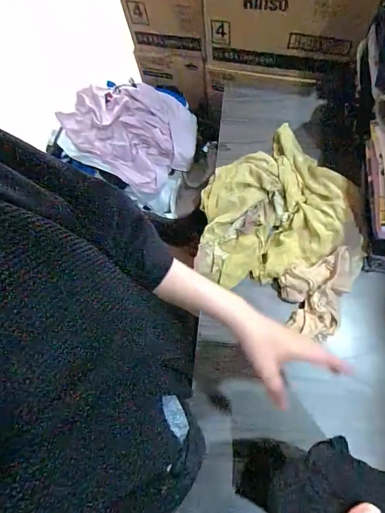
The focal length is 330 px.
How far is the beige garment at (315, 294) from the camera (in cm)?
61.8
